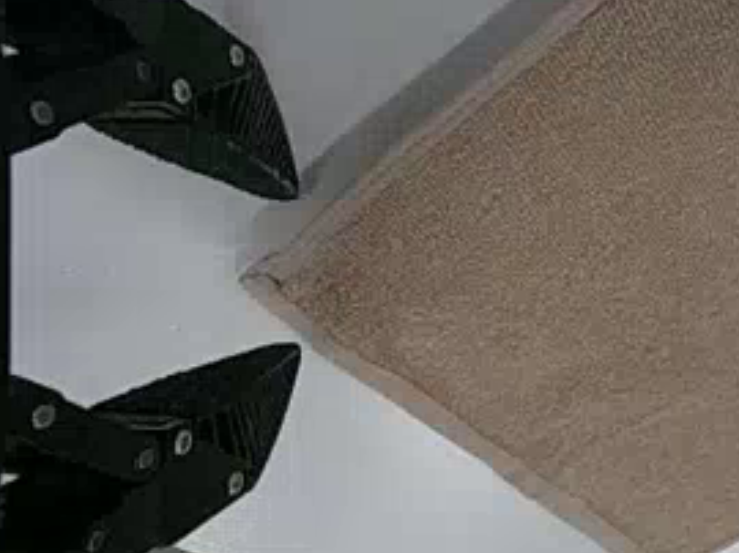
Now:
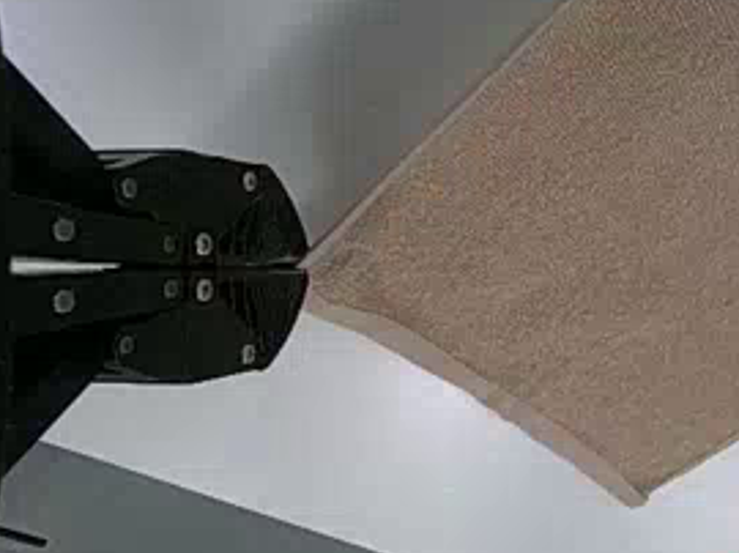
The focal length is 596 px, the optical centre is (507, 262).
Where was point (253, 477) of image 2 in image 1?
[259, 534]
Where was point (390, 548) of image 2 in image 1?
out of view
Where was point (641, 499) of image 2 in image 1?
out of view
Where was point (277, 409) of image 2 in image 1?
[289, 467]
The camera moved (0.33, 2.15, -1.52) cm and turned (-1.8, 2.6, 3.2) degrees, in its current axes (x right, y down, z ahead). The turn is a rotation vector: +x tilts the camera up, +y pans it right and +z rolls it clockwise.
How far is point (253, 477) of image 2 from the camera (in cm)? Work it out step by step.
In image 1: (259, 534)
Lens distortion: small
With the camera's turn undone = (259, 534) rotated by (1.8, -2.6, -3.2) degrees = (246, 531)
Disparity in y = 531 − 477 = 54 px
Pixels from centre = 531 − 262 = 269 px
Depth = (focal length × move down − pixels from centre × move ahead) / disparity = (596 × 2.15 − 269 × (-1.52)) / 54 = (1281.4 − (-408.88)) / 54 = 1690.28 / 54 = 31.3 cm
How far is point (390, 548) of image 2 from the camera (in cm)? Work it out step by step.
In image 1: out of view, so can't triangulate
Estimated depth ≈ 37.5 cm
